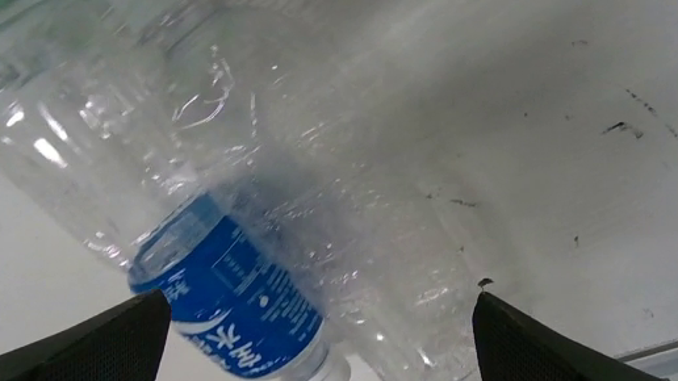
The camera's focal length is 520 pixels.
Does the blue-labelled bottle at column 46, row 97 need moving right or left to be centred horizontally in the frame?
right
Is the blue label within the 2.1 inches mark from the gripper's fingertips when measured in a straight line? Yes or no?
no
Is advancing the gripper 7 inches enough to take its fingertips past the blue-labelled bottle? Yes or no?
yes
